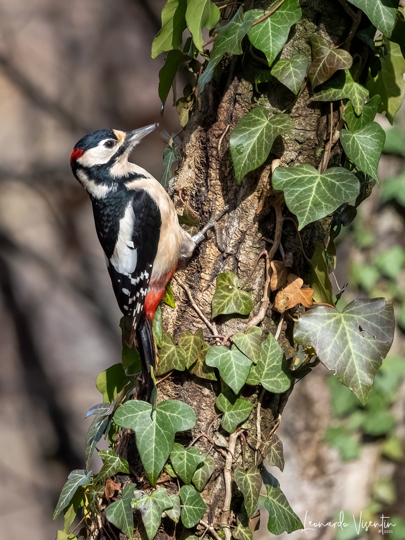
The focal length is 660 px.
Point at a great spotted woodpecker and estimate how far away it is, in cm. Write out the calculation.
Position in the image: (133, 232)
Opposite edges: (109, 130), (148, 398)
Size in pixels = sqrt((148 - 109)^2 + (398 - 130)^2) = 271 px
Real size: about 21.7 cm
Distance = focal length * real size / size in pixels = 660 * 21.7 / 271 = 52.8 cm
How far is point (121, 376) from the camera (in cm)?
51.0
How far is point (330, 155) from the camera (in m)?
0.427
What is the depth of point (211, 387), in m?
0.441
